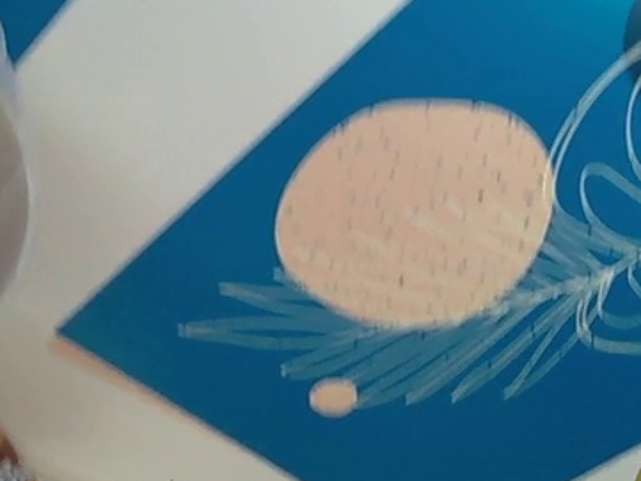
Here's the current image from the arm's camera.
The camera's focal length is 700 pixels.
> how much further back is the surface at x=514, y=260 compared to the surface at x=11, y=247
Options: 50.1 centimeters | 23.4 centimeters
23.4 centimeters
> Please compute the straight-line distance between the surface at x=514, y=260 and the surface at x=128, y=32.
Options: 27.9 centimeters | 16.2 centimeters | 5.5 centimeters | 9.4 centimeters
27.9 centimeters
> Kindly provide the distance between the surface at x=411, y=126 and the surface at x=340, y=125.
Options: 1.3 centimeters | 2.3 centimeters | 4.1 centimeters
4.1 centimeters
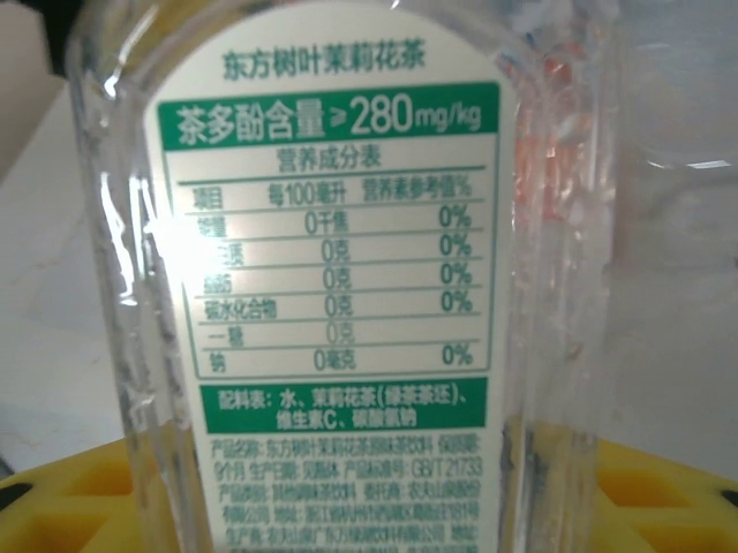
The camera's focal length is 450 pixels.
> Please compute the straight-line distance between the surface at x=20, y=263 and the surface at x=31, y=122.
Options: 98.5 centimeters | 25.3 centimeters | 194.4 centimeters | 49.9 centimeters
25.3 centimeters
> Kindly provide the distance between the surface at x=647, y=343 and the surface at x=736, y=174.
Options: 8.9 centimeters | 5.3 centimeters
8.9 centimeters
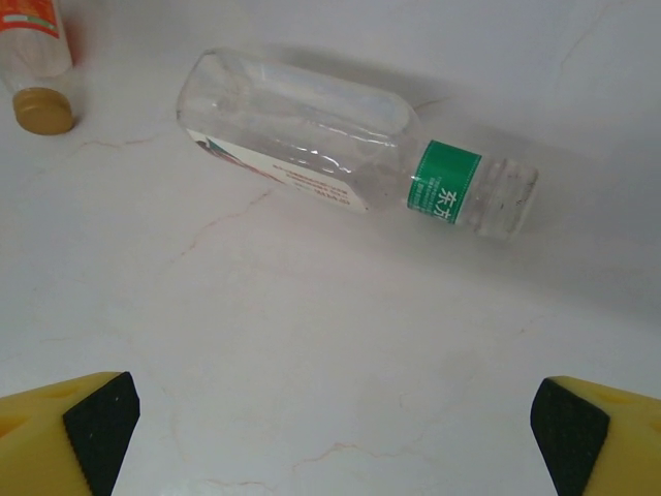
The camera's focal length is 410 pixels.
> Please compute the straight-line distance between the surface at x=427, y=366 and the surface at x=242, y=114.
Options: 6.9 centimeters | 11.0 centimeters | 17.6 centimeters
17.6 centimeters
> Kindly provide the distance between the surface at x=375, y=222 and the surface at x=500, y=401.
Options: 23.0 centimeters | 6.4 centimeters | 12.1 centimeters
12.1 centimeters
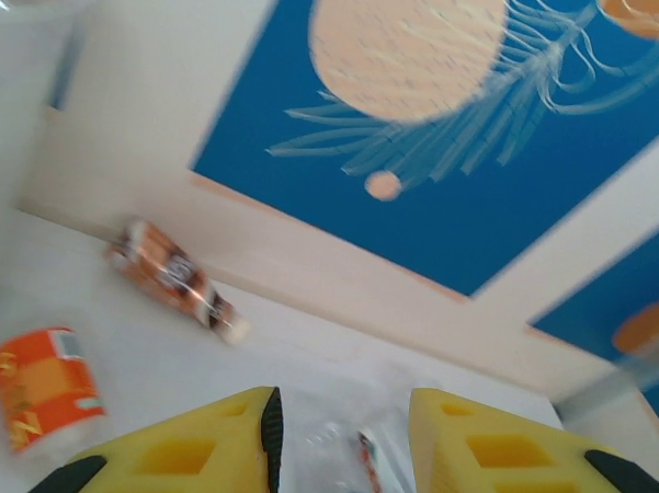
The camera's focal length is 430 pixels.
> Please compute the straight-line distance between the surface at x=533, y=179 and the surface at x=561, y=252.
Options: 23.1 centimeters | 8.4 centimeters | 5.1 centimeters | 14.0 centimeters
14.0 centimeters
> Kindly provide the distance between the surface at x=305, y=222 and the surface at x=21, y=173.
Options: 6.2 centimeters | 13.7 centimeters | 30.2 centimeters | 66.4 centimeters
30.2 centimeters
